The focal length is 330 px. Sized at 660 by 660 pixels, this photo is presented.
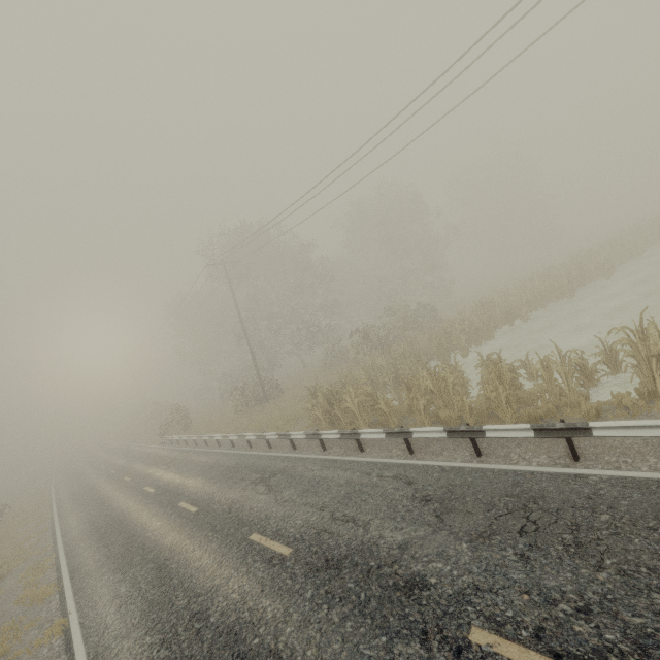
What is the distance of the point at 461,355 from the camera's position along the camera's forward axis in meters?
17.4

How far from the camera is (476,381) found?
15008 millimetres

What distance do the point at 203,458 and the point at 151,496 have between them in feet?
10.8

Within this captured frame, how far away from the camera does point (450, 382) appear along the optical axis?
10844 mm

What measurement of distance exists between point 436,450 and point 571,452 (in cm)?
338

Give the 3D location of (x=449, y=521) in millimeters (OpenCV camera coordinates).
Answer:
(2212, 3553, 6129)

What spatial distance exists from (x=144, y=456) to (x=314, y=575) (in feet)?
81.5

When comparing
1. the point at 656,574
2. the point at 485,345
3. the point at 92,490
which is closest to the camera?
the point at 656,574

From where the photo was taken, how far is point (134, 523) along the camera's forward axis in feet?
41.5

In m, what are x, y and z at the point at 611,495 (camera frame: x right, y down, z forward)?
(4.52, 2.66, 5.31)

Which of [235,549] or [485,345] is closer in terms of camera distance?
[235,549]

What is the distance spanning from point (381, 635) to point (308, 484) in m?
5.52

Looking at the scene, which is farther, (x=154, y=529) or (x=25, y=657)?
(x=154, y=529)

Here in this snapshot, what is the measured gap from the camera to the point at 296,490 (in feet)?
32.2

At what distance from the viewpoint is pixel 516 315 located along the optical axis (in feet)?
70.1

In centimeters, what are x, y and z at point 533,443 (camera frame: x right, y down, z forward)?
(478, 268, 775)

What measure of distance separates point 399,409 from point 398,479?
4163 millimetres

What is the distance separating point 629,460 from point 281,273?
110 ft

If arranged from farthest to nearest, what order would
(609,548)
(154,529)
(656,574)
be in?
(154,529) > (609,548) > (656,574)

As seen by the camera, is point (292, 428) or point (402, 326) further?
point (402, 326)

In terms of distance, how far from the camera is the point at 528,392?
32.0ft
